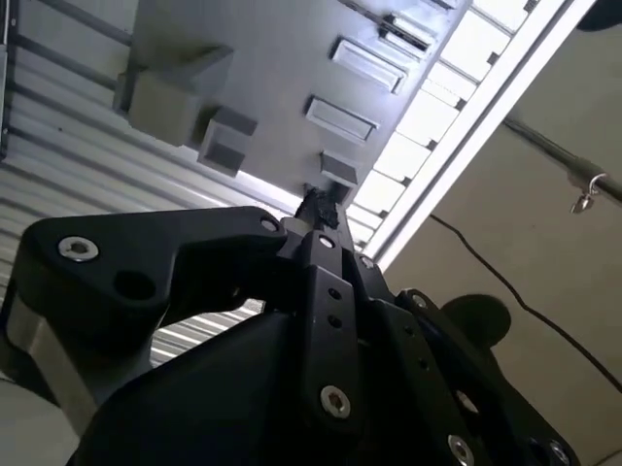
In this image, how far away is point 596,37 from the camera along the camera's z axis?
3.330ft

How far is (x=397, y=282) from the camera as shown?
58.10 inches

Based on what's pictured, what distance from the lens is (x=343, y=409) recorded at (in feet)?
0.21

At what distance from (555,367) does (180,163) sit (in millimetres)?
1979

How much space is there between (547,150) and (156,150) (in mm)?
502

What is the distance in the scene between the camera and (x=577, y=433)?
201.2cm

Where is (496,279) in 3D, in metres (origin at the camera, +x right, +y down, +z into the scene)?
(0.710, 0.179, 1.457)

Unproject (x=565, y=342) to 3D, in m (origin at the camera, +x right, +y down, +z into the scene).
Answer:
(1.102, 0.476, 1.643)

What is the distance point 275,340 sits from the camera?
8.0 cm

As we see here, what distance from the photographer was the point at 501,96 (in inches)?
12.31

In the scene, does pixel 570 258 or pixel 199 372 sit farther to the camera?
pixel 570 258

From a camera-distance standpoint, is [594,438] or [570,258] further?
[594,438]

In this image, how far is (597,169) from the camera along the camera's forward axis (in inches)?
17.45

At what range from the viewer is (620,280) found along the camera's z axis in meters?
1.45

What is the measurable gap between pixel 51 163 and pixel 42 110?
0.05 meters

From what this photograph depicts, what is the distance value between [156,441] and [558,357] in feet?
6.78

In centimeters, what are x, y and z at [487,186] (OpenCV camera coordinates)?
(57.8, -14.8, 124.6)

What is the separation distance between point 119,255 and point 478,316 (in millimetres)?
1660

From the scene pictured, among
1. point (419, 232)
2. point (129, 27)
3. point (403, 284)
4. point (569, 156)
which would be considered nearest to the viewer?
point (129, 27)

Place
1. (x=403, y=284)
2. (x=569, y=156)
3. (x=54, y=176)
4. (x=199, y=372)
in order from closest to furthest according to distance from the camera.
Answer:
(x=199, y=372)
(x=54, y=176)
(x=569, y=156)
(x=403, y=284)

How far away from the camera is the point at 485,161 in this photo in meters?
1.20

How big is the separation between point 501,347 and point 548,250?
51.8 centimetres

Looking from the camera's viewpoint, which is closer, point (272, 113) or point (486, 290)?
point (272, 113)
